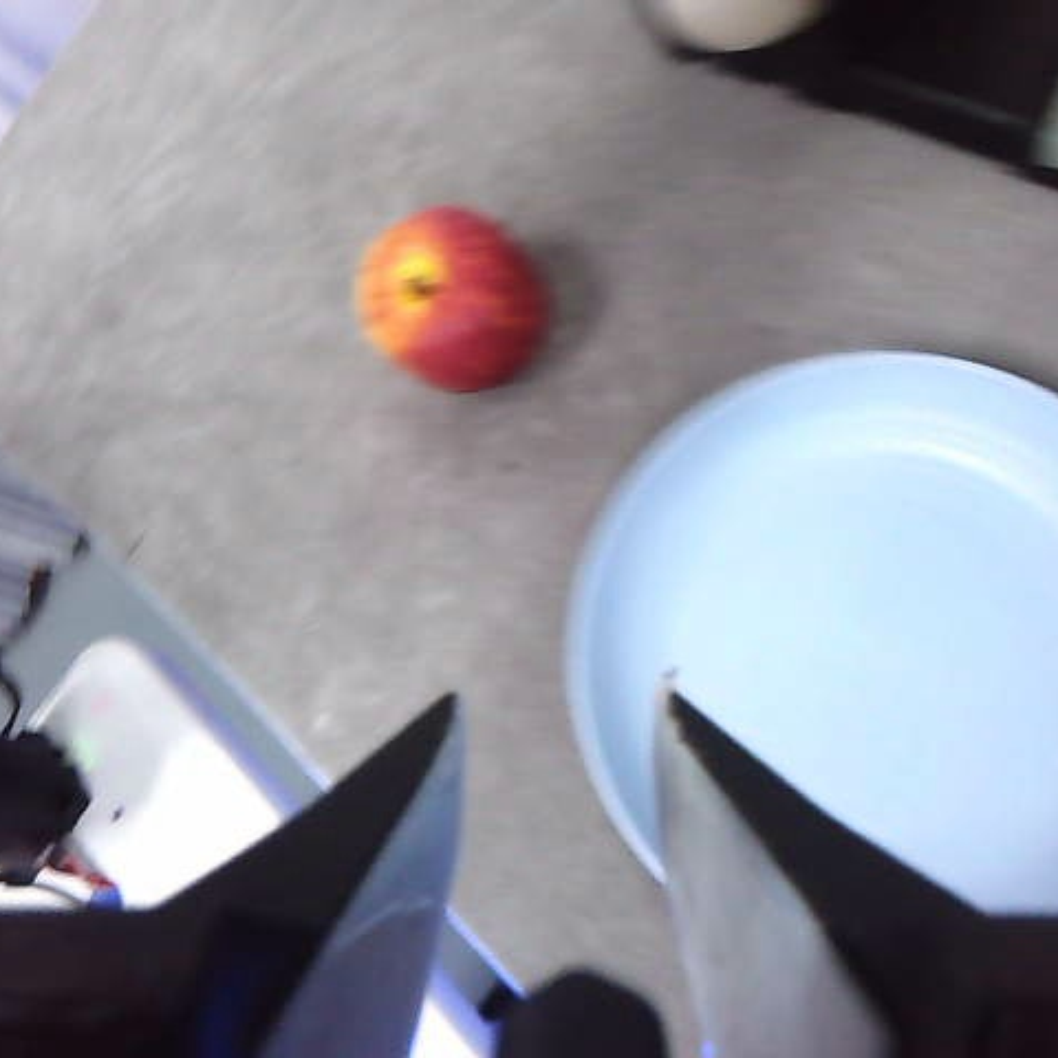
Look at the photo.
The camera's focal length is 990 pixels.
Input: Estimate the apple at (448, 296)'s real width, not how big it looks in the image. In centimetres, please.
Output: roughly 7.5 centimetres
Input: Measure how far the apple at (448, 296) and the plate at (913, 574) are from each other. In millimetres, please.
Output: roughly 198 millimetres
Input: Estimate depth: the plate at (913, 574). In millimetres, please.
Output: roughly 335 millimetres
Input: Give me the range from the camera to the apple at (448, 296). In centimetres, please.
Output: roughly 38.0 centimetres
